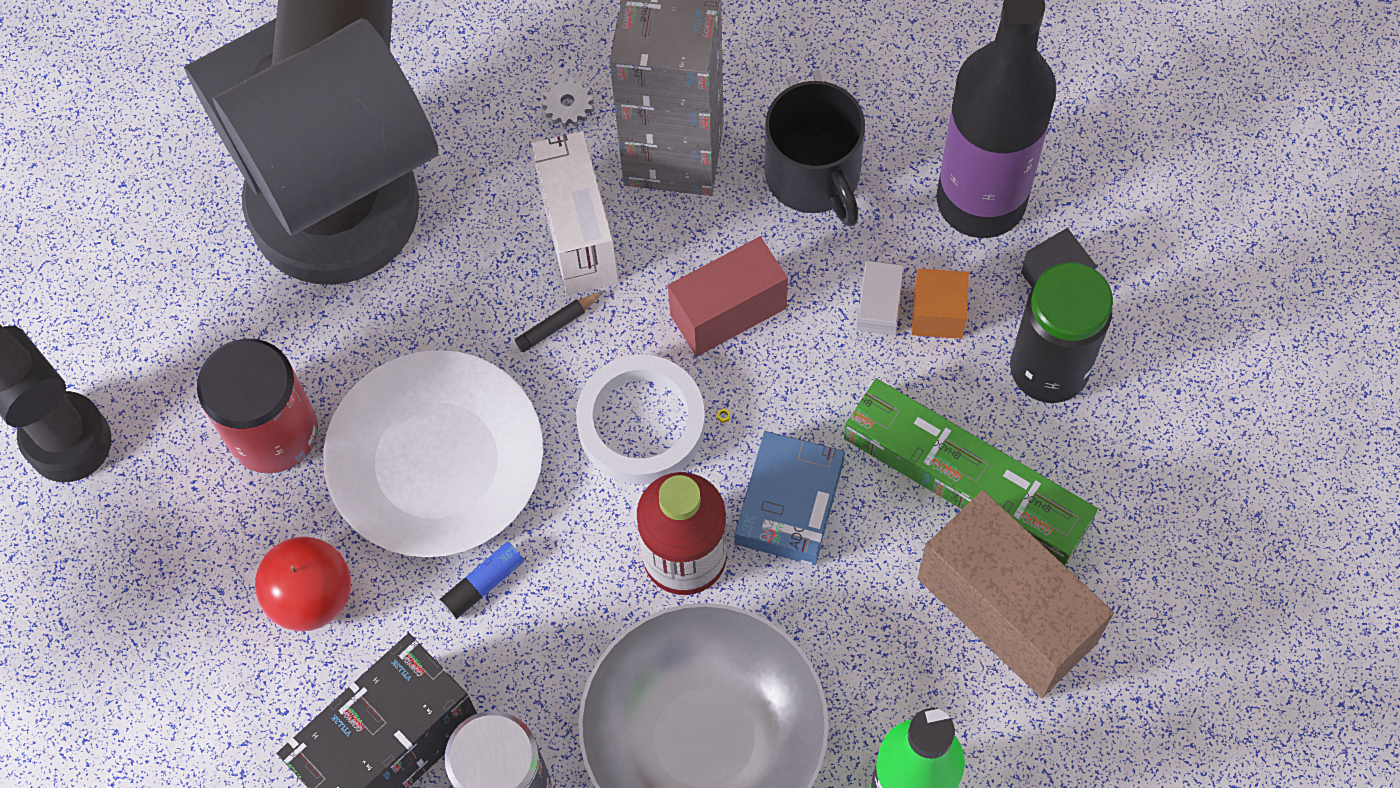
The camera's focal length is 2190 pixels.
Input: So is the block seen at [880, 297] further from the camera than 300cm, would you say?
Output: no
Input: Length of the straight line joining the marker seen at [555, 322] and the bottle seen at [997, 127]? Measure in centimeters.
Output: about 39cm
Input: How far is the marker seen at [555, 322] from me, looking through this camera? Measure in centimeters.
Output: about 179cm
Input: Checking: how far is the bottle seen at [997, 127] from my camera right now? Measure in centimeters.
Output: about 165cm
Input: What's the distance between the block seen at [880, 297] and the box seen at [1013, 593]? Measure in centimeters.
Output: about 29cm
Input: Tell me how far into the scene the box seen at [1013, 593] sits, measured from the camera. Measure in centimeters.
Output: about 161cm
